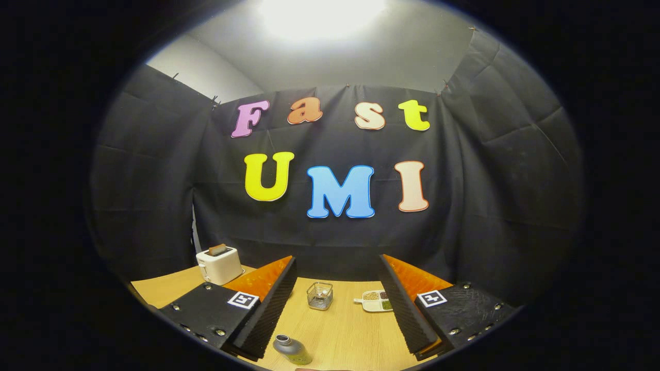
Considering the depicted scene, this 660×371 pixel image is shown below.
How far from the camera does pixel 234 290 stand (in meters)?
0.074

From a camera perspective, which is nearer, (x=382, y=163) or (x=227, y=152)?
(x=382, y=163)

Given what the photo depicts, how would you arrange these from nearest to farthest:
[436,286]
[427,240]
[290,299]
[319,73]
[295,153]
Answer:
[436,286]
[290,299]
[427,240]
[295,153]
[319,73]

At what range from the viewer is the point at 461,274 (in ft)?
1.760

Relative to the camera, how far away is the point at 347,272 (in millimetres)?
808

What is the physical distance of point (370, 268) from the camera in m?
0.798

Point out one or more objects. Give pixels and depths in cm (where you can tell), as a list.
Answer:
- white toaster (219, 264): 54.0 cm
- wooden counter (350, 329)
- bottle (292, 351)
- divided dish (375, 301): 49.9 cm
- small wire basket (319, 296)

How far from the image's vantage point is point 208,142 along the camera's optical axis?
40.39 inches

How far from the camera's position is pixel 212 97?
111.7 cm

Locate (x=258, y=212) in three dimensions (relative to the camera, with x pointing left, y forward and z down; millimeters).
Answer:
(439, 905, 135)

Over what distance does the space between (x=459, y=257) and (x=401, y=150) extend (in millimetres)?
718

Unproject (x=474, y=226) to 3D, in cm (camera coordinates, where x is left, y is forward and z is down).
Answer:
(-64.0, 55.5, 18.2)

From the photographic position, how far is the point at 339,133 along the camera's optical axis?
35.48 inches

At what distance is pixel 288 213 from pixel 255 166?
39.0 cm

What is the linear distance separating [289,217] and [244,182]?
39.1 centimetres

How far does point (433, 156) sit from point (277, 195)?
905 millimetres

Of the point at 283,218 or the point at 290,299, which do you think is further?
the point at 283,218

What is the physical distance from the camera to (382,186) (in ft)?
2.746
